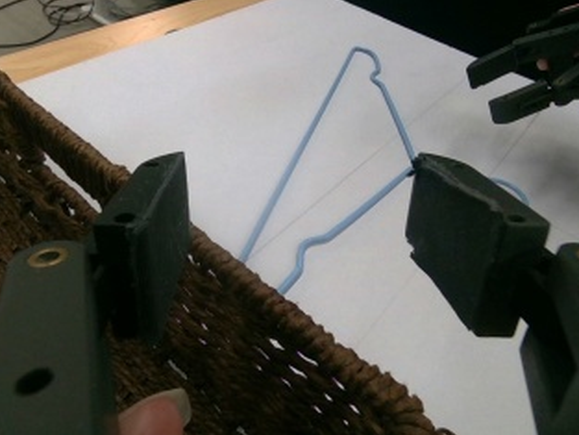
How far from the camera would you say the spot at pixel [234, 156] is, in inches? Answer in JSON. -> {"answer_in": 13.8}
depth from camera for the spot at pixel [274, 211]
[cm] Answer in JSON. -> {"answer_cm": 31.3}
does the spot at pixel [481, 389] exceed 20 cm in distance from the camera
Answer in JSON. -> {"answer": true}
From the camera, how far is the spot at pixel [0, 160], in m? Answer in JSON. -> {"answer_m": 0.257}
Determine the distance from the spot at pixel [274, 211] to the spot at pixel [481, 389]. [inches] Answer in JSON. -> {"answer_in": 7.1}
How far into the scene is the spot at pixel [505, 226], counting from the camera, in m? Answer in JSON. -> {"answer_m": 0.077}
